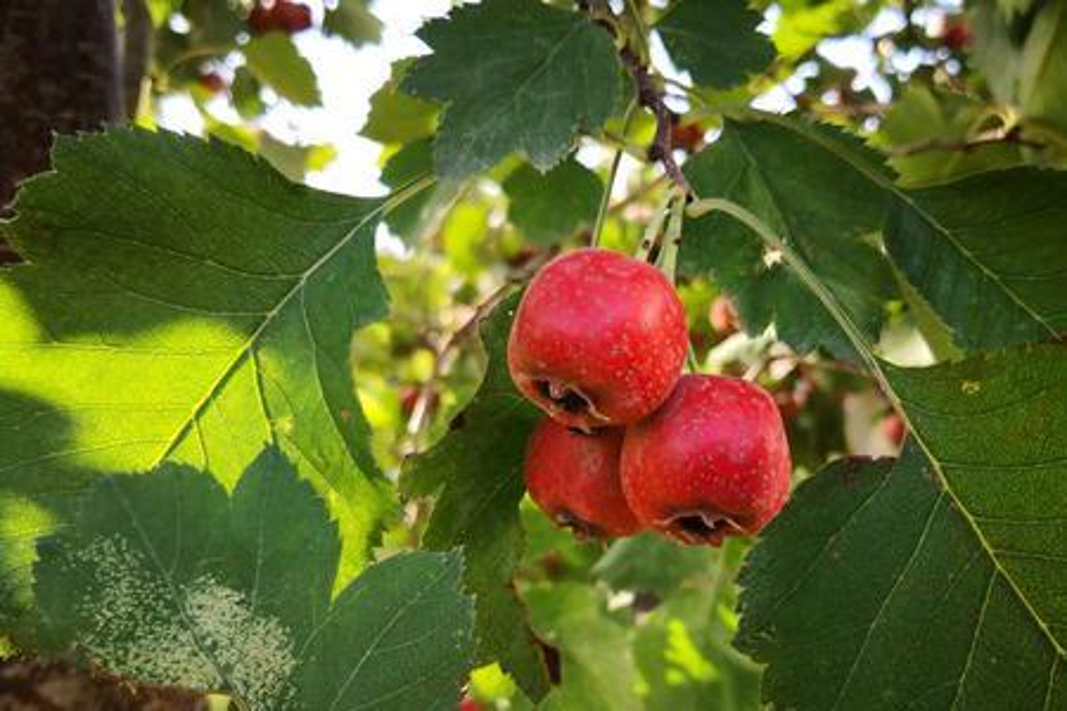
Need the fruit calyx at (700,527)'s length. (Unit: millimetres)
11 millimetres.
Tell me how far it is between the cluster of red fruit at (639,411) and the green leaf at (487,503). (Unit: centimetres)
3.7 centimetres.
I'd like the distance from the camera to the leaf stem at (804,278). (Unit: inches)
9.3 inches.
